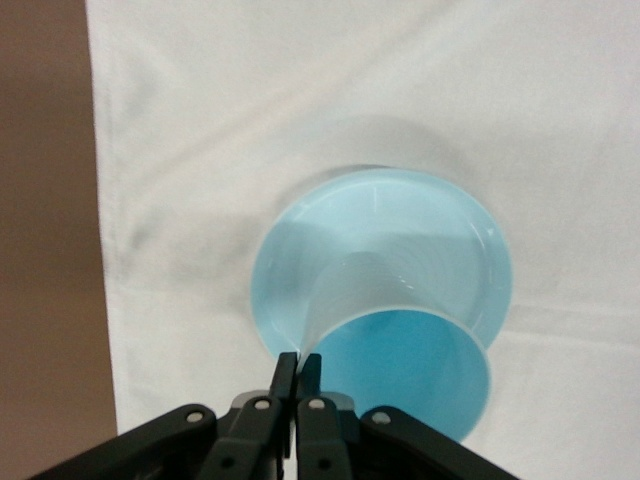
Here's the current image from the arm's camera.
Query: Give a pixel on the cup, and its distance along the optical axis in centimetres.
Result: (x=409, y=371), 23 centimeters
